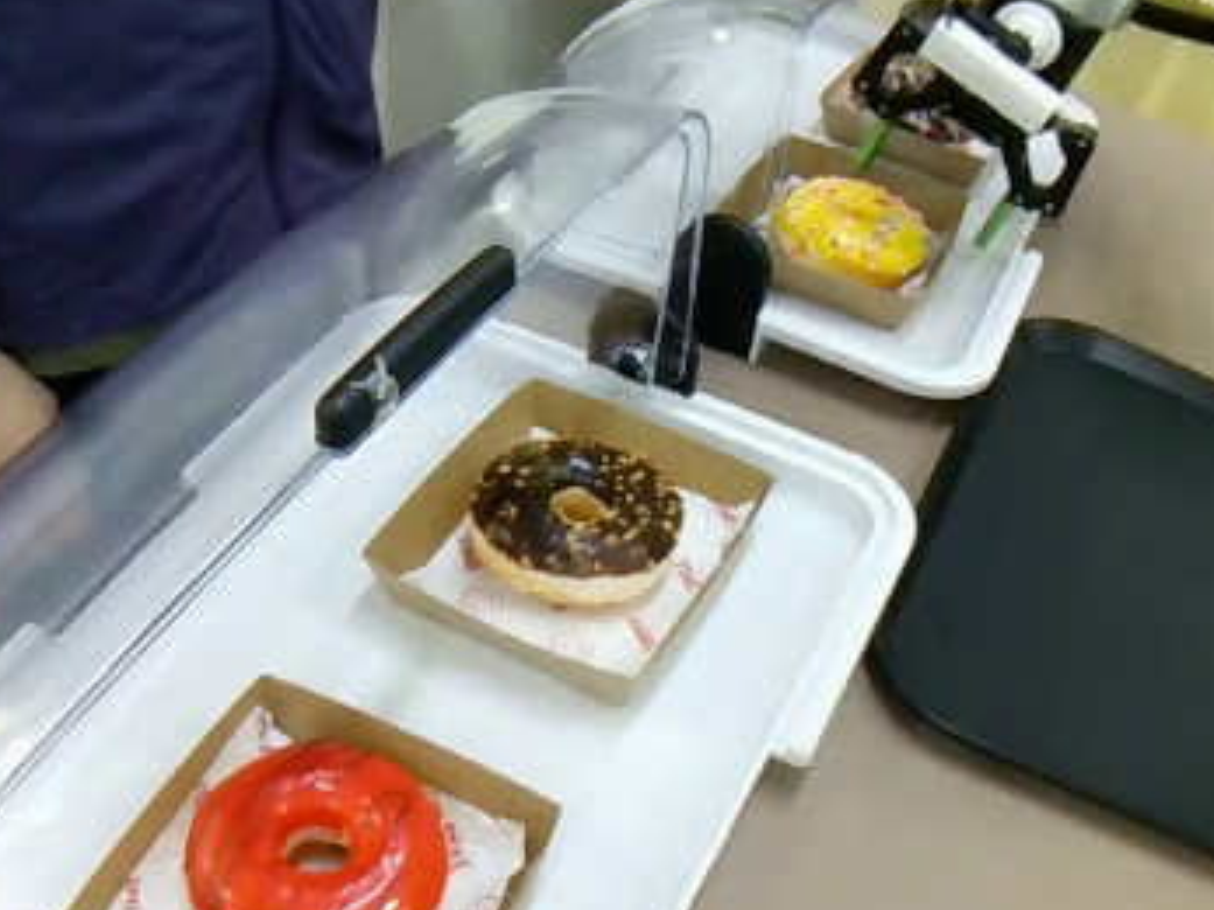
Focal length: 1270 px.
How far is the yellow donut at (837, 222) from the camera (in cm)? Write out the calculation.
Real span ≈ 9.5 cm
Opposite edges: (781, 203), (930, 253)
Span in pixels = √((930 - 781)² + (253 - 203)²) = 157 px
Depth = focal length × real span / span in pixels = 1270 × 9.5 / 157 = 76.8 cm
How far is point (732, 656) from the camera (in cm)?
54.5
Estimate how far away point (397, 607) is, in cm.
54.2
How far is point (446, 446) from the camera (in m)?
0.60
